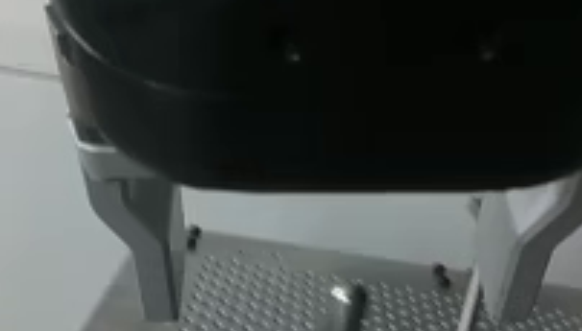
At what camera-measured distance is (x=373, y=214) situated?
4.039 ft

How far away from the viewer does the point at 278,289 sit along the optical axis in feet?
2.14

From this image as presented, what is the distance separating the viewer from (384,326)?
2.019 ft

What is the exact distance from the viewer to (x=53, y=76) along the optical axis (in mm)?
1191

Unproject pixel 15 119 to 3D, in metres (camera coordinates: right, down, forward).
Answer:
(-0.377, -0.063, 1.206)

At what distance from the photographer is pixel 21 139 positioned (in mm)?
1213

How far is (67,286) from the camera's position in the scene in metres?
1.27

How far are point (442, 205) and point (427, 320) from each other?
23.76 inches

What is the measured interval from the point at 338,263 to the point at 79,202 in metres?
0.61

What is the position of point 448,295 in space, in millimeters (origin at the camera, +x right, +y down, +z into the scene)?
(125, 103, 693)

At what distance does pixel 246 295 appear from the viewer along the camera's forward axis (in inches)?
24.79

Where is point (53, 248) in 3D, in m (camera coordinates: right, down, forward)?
(-0.344, 0.121, 1.255)

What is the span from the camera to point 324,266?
28.03 inches

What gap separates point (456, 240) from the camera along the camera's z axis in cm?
123.8
